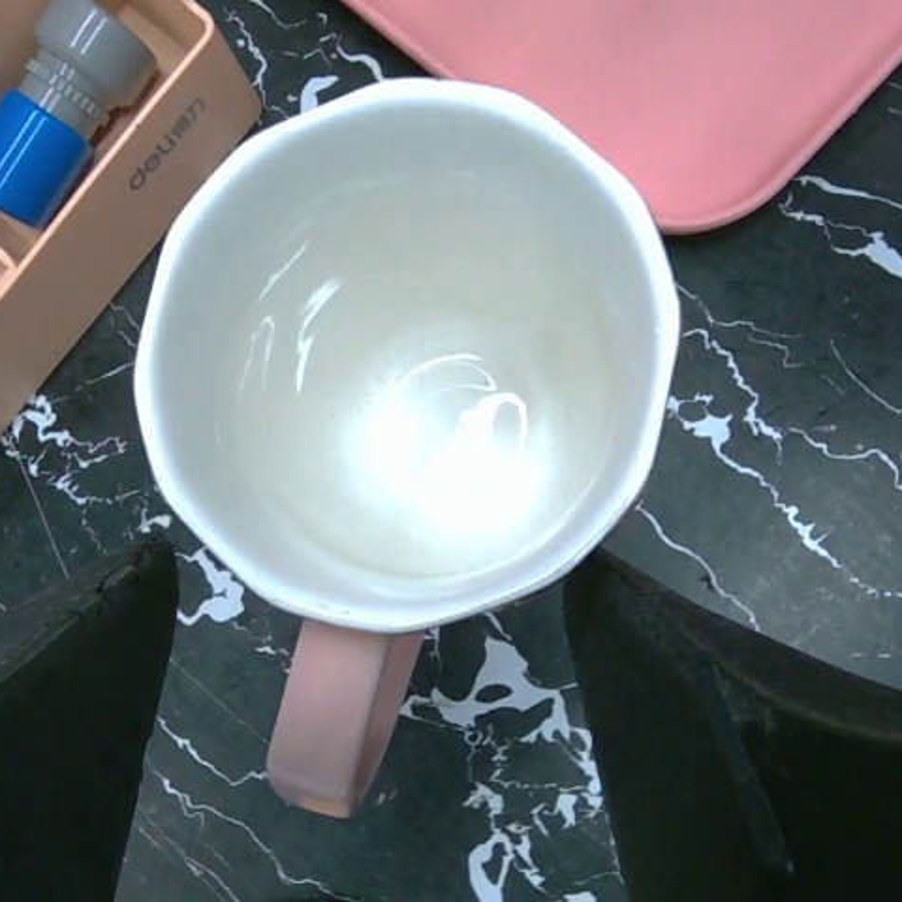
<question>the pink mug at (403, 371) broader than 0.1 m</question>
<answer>no</answer>
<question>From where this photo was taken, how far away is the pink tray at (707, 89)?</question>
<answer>Estimated at 22.5 cm.</answer>
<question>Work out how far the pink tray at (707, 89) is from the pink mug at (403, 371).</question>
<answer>Somewhere around 14.6 cm.</answer>
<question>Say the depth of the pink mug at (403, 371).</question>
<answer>Roughly 14.6 cm from the viewpoint.</answer>
